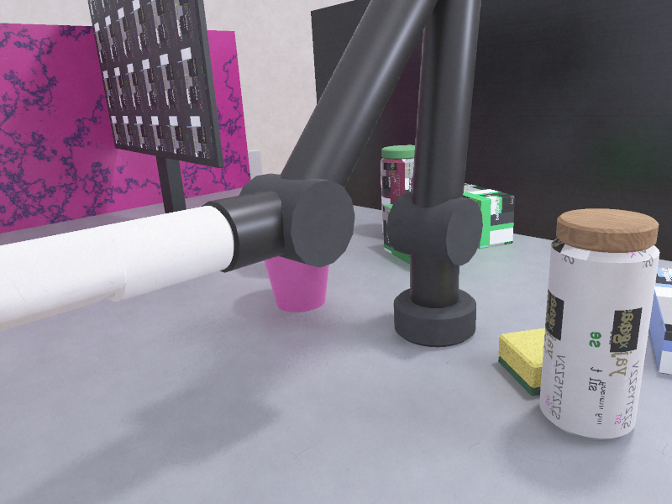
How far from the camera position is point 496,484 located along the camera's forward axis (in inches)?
12.49

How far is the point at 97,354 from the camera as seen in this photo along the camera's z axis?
513 mm

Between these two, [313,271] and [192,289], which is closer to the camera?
[313,271]

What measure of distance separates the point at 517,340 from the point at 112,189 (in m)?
1.036

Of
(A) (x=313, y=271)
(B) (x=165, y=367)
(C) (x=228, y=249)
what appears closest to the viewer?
(C) (x=228, y=249)

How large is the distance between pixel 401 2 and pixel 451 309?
0.891 ft

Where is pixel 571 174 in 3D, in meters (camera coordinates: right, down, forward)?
(0.480, -0.158, 1.029)

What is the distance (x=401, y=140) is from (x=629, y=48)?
0.566 m

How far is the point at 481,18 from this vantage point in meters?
1.091

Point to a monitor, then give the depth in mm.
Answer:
(159,85), 845 mm

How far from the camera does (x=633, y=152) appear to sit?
0.934 metres

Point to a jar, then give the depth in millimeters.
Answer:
[598, 320], 319 millimeters

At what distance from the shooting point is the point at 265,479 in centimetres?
33.3

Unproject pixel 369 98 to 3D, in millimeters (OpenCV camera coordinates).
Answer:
(25, -115, 378)

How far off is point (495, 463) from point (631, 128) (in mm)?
823

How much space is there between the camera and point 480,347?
483 mm

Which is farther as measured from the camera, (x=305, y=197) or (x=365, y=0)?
(x=365, y=0)

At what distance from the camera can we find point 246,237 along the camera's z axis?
12.69 inches

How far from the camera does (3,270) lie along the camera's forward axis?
0.220 m
